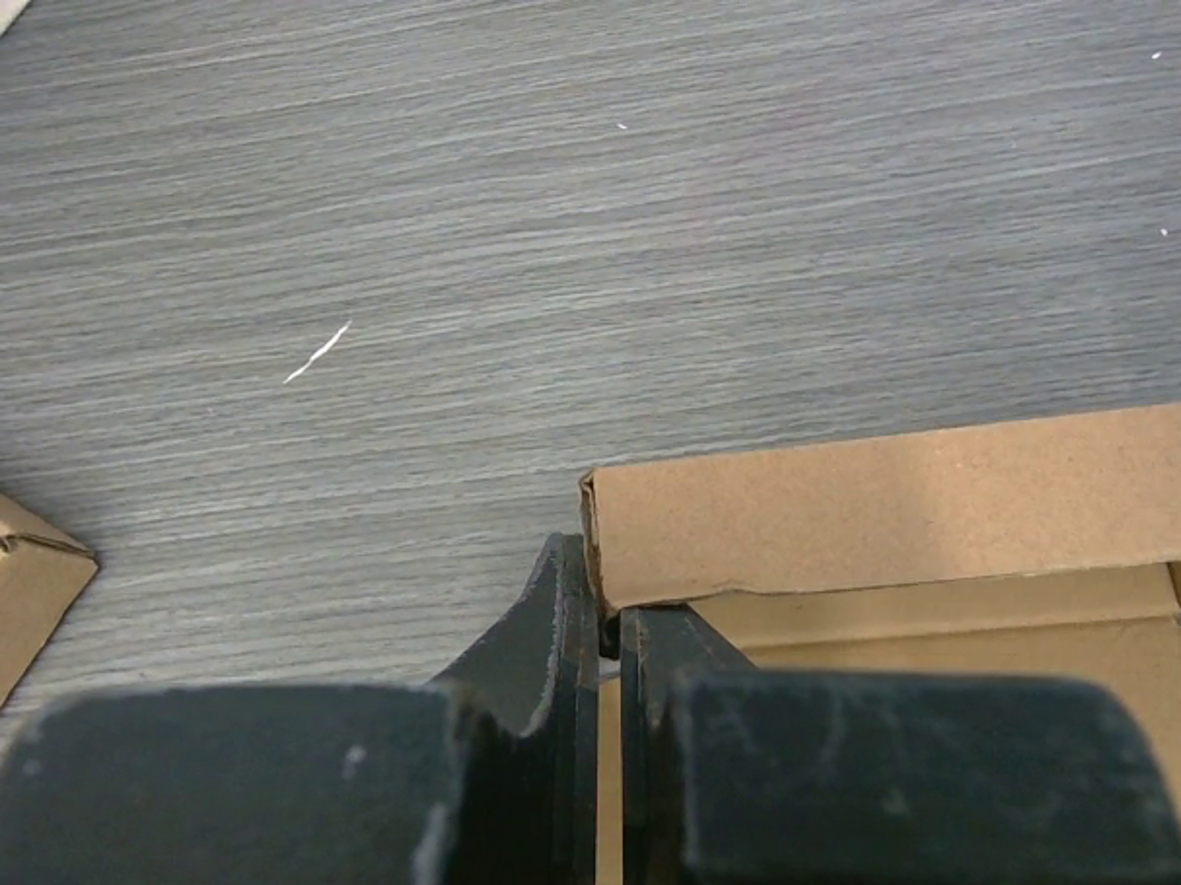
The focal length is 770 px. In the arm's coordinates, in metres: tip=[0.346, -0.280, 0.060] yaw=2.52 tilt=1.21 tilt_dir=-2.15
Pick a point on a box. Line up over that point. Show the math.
Box: at (1047, 545)
Spot straight below the gripper: (607, 564)
Error right in the picture ≈ 0.071 m
Error up in the picture ≈ -0.005 m, after correcting for the viewing angle (in raw pixels, the point is above the landing spot)
Picture right, in the arm's axes = (cos(yaw), sin(yaw)) = (cos(2.52), sin(2.52)) = (-0.813, 0.582)
Picture up, in the arm's axes = (-sin(yaw), cos(yaw)) = (-0.582, -0.813)
Move = error right · picture right + error up · picture up = 0.071 · (-0.813, 0.582) + (-0.005) · (-0.582, -0.813) = (-0.055, 0.045) m
Goal = tip + move = (0.346, -0.280) + (-0.055, 0.045) = (0.291, -0.235) m
Length of the move = √((-0.055)² + 0.045²) = 0.071 m
Lined up before the move (within 0.02 m)? 0.071 ≥ 0.02, so no
